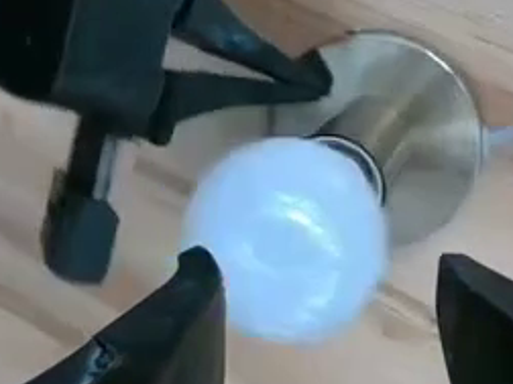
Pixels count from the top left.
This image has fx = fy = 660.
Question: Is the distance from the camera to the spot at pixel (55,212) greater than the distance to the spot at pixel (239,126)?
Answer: no

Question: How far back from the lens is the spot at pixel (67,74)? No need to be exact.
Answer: 0.17 meters

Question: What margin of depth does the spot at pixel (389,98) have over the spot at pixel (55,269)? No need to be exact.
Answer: 0.06 meters

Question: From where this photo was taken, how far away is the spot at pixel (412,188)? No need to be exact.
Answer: 0.31 meters

